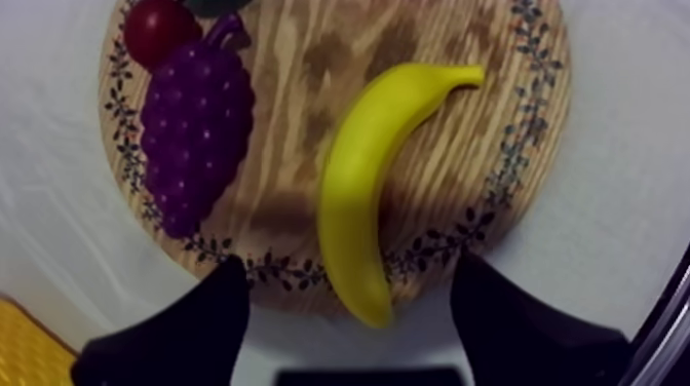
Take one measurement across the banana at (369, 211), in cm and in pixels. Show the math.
Real size ≈ 14.0 cm
Endpoints: (338, 295), (425, 65)
Apparent size = √((425 − 338)² + (295 − 65)²) = 246 px
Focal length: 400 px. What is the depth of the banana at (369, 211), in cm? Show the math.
Distance from the camera = focal length × real size / apparent size = 400 × 14.0 / 246 = 22.8 cm
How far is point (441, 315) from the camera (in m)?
0.24
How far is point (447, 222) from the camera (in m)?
0.23
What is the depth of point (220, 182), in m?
0.24
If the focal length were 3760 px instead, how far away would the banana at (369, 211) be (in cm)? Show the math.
Distance from the camera = focal length × real size / apparent size = 3760 × 14.0 / 246 = 214.0 cm
